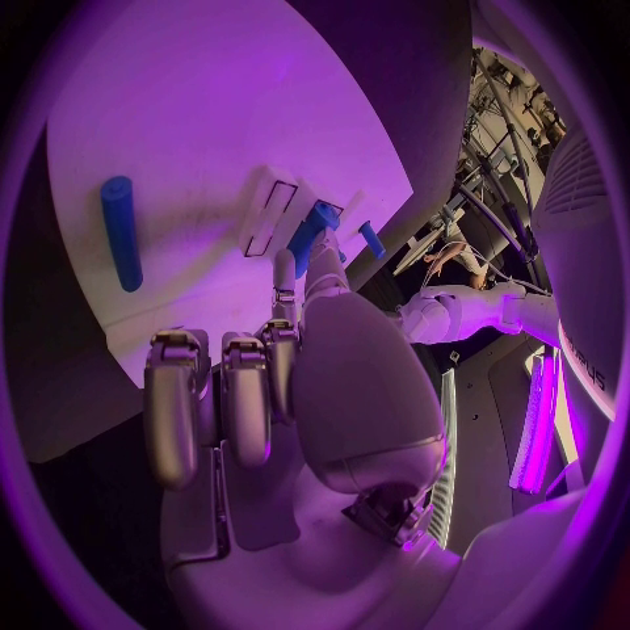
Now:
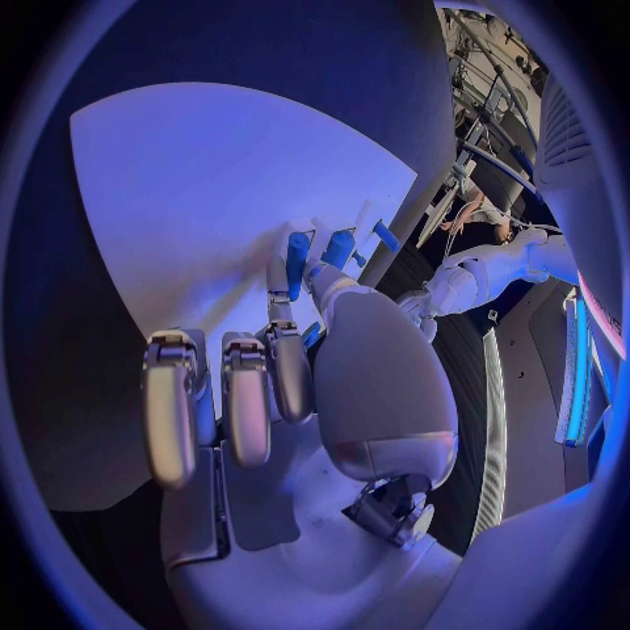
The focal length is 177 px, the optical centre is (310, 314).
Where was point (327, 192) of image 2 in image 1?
[321, 154]
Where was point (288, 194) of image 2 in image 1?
[275, 131]
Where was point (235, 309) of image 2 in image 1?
[186, 257]
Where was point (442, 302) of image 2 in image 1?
[413, 330]
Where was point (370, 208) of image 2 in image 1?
[362, 201]
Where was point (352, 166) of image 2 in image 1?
[354, 139]
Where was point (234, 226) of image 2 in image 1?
[202, 139]
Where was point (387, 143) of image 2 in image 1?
[394, 138]
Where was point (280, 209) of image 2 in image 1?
[262, 145]
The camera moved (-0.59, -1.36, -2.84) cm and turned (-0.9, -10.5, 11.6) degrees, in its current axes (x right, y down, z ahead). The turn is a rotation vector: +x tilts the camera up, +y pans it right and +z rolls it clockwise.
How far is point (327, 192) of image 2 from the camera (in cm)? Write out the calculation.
In image 1: (321, 154)
Lens distortion: too large to triangulate
Depth ≈ 13.1 cm
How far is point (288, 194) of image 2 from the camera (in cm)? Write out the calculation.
In image 1: (275, 131)
Lens distortion: too large to triangulate
Depth ≈ 10.7 cm
